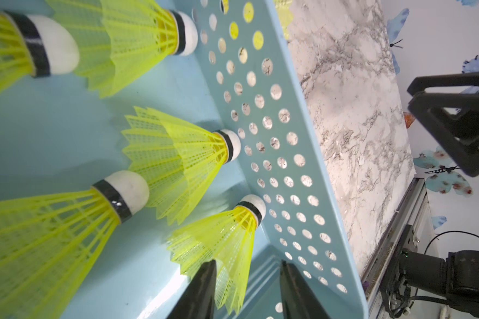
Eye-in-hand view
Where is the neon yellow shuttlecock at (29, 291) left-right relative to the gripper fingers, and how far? I'd say 90 millimeters to the left.
